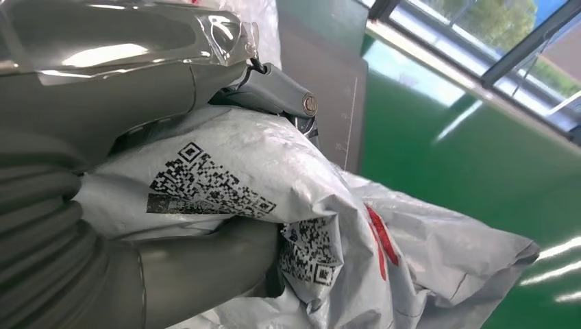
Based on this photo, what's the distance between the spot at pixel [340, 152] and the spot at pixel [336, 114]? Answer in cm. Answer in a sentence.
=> Measured point to point, the spot at pixel [340, 152] and the spot at pixel [336, 114] are 4.9 centimetres apart.
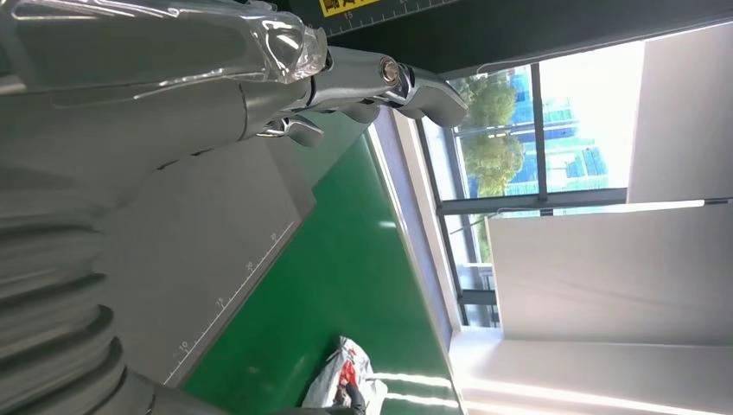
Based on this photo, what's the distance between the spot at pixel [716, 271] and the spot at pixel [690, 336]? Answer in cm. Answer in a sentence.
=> Measured point to point, the spot at pixel [716, 271] and the spot at pixel [690, 336] are 57.0 centimetres apart.
